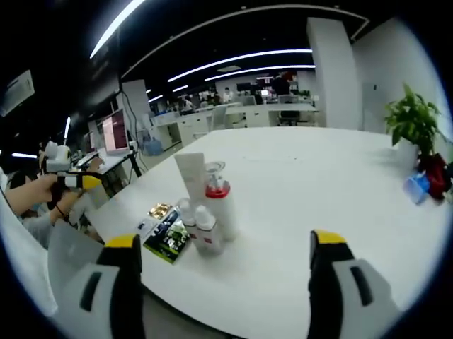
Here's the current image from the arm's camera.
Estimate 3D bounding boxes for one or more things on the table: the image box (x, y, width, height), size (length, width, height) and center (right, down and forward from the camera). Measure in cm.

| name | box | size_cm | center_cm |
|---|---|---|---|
| small white bottle | [195, 205, 29, 49] | [3.7, 1.8, 11.6] | [-2.7, 11.5, 23.9] |
| small white bottle | [177, 198, 28, 53] | [3.2, 2.5, 11.9] | [-6.0, 11.1, 25.5] |

